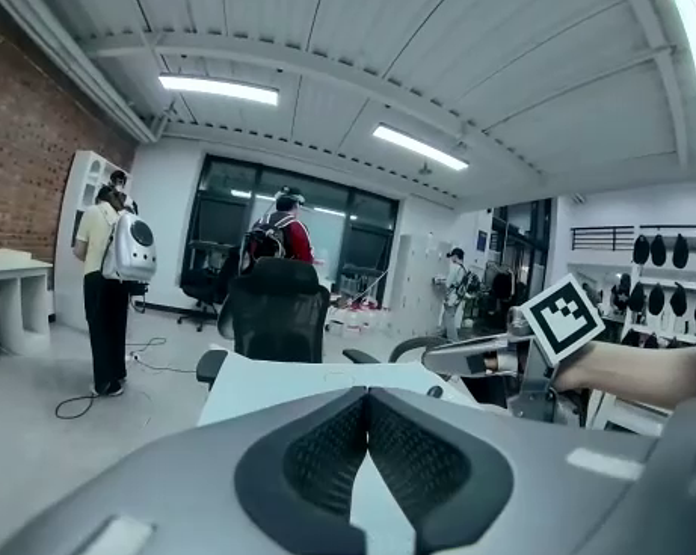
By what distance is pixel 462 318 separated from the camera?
4.176m

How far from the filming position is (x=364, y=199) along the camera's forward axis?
408.7 cm

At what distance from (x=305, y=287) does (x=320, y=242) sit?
2.859m

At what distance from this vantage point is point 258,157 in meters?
3.284

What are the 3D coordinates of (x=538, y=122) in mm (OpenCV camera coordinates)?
(1854, -1557, 1556)

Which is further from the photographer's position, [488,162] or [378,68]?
[488,162]

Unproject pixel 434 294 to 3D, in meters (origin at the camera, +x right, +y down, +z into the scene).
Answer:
(1.489, 0.303, 3.771)

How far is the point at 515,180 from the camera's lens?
2.719 m

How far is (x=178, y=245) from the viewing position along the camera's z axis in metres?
2.963

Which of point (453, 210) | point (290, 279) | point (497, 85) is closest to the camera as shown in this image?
point (290, 279)

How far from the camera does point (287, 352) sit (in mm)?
1083

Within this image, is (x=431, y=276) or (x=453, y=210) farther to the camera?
(x=453, y=210)

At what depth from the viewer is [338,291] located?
4.033m

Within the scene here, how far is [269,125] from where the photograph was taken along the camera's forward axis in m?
2.785

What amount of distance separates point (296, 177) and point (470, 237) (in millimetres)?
3665

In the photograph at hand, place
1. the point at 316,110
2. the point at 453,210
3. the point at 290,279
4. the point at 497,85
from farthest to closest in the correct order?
the point at 453,210 > the point at 316,110 > the point at 497,85 > the point at 290,279

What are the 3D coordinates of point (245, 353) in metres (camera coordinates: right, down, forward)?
(-0.481, 0.353, 0.995)

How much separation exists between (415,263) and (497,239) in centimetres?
276.1

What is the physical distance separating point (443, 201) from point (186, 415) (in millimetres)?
4713

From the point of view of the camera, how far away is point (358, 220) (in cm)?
407.7

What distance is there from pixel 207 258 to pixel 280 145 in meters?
2.104

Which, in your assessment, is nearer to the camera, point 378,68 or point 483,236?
point 378,68

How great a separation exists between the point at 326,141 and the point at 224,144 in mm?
1551
